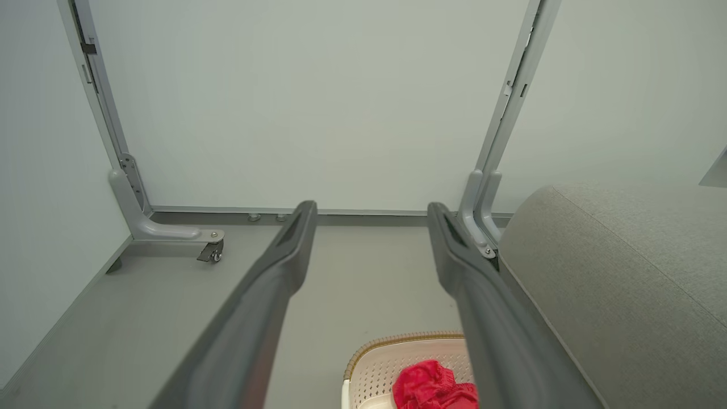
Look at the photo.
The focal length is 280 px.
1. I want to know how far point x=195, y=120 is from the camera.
66.7 centimetres
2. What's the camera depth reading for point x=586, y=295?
46.7 centimetres
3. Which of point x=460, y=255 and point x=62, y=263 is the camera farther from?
point x=62, y=263
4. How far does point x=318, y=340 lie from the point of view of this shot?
58.7 centimetres
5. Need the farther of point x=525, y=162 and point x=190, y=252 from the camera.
point x=525, y=162
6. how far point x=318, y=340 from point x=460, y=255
59.8 centimetres
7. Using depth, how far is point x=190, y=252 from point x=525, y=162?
100.8 centimetres
